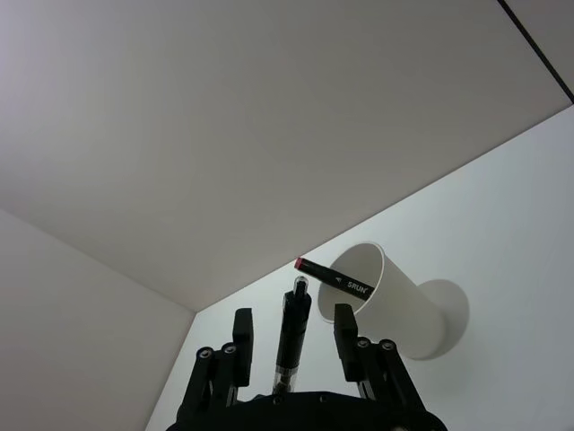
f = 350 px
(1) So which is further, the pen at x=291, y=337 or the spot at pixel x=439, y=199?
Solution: spot at pixel x=439, y=199
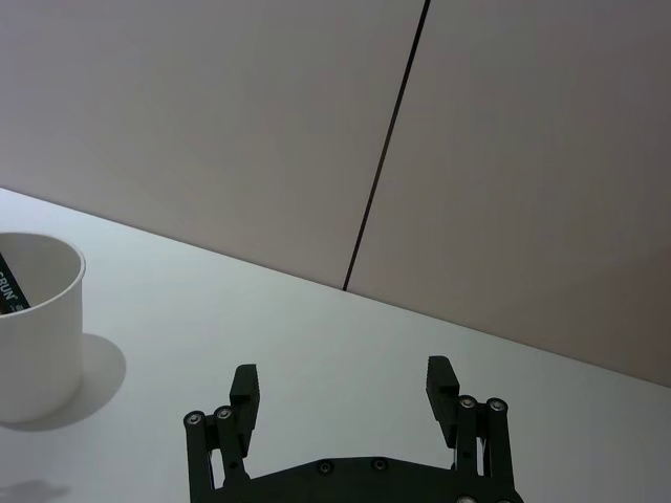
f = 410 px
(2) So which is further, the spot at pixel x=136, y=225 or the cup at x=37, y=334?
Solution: spot at pixel x=136, y=225
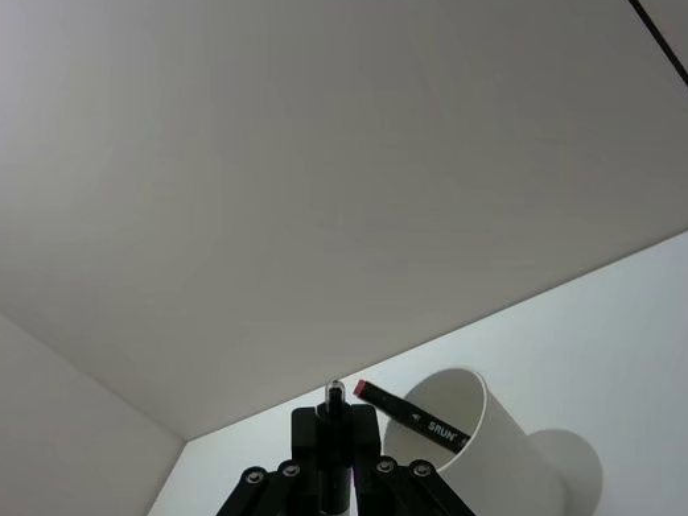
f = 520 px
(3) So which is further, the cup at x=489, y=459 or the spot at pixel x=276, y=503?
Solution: cup at x=489, y=459
